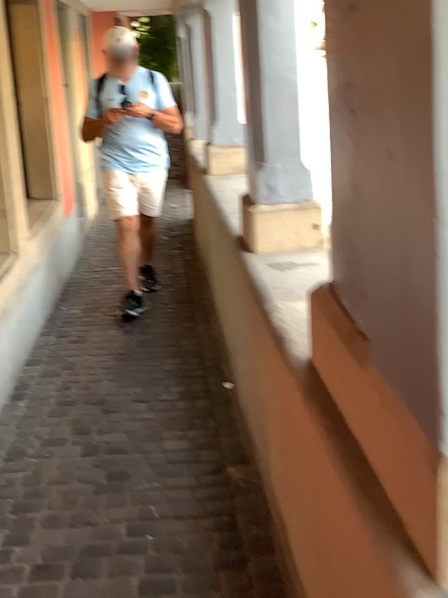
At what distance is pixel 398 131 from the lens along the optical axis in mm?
1145

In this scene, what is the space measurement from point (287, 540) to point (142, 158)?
281 cm

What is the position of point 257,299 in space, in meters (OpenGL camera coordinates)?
(0.11, 0.00, -2.72)

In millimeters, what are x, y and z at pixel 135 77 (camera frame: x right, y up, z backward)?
(-508, 1264, -4559)

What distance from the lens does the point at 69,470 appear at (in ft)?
9.62

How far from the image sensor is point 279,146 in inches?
118

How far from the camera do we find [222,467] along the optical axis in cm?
293

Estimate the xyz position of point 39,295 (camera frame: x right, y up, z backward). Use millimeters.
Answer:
(-1008, 19, -4427)

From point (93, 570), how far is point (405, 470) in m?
1.37

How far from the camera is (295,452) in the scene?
6.73 ft

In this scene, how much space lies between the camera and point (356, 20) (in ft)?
4.45

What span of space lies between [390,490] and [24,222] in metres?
3.41

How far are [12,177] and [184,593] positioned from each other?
258 centimetres

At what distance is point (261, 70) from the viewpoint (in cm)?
289

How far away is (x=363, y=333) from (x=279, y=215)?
5.08 ft

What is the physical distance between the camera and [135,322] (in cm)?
448

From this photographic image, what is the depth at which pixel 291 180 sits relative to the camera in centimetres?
299
